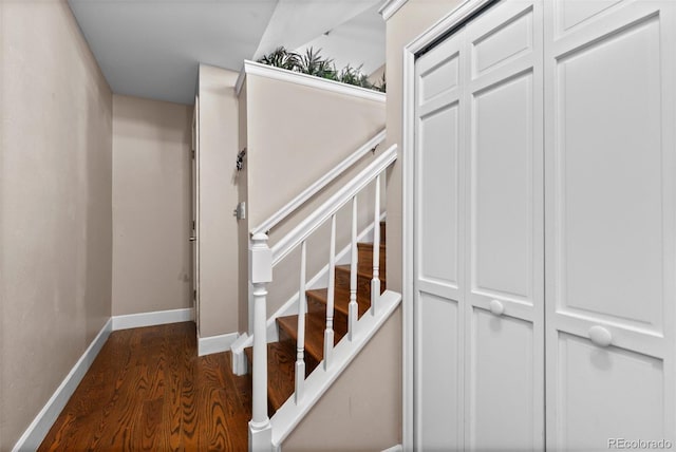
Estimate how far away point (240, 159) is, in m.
2.510
